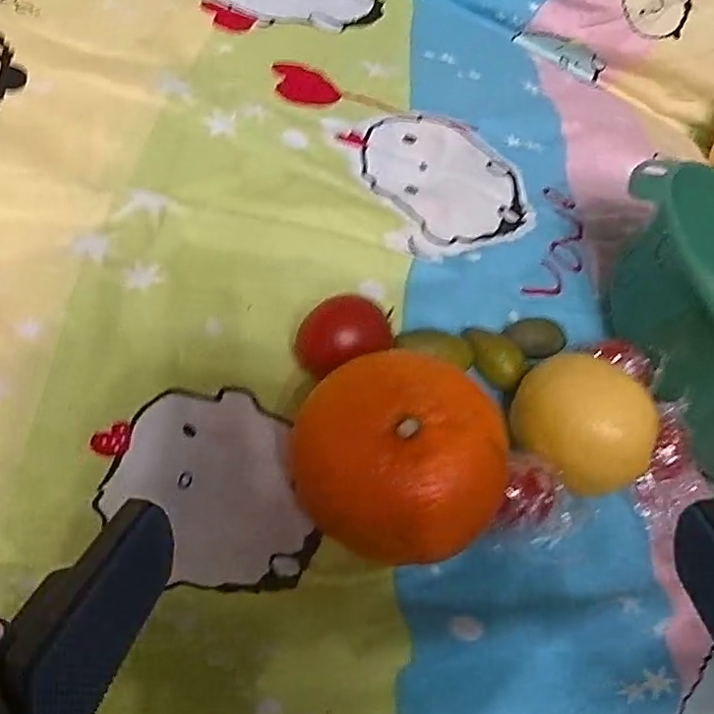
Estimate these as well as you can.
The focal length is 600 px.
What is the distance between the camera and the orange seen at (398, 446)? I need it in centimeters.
15.6
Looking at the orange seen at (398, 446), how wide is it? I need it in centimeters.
6.2
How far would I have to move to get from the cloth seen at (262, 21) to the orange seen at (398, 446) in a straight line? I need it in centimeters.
29.1
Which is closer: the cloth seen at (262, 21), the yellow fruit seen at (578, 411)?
yellow fruit
